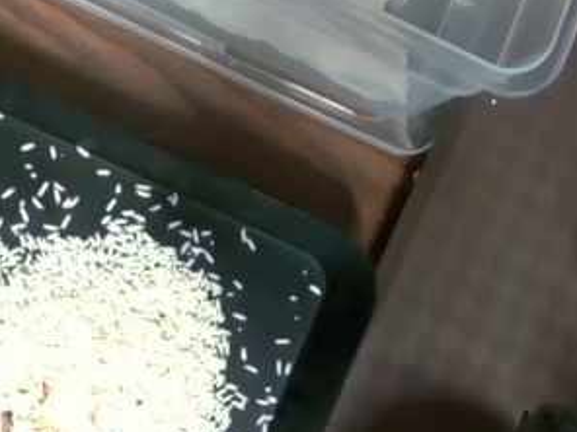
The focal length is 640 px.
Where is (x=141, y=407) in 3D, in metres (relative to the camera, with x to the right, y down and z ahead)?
(-0.065, 0.085, 0.275)

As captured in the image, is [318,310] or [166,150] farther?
[318,310]

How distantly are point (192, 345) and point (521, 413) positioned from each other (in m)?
0.166

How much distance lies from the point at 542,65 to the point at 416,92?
0.066 m

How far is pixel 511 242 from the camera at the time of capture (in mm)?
324

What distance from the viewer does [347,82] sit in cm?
28.3

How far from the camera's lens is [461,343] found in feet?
1.028

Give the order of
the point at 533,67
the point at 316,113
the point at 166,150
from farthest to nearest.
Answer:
the point at 316,113 > the point at 166,150 > the point at 533,67

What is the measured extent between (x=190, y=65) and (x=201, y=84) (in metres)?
0.011

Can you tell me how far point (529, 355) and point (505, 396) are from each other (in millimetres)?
24

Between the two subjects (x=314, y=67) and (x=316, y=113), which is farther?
(x=316, y=113)

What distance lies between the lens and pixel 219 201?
0.935 ft

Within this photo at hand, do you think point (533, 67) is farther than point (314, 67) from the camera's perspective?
No

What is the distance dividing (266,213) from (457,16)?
13.3cm

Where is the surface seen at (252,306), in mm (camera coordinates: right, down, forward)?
(-17, 42, 292)

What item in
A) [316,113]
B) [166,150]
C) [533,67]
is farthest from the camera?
[316,113]

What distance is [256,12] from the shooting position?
0.261m

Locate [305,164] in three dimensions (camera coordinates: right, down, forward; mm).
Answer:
(7, -25, 305)

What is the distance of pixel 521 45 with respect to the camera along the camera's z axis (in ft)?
0.757

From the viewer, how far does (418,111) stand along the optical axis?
0.306 metres

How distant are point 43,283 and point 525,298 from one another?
232 mm

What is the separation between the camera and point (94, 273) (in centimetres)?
27.6

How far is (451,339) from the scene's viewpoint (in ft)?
1.024
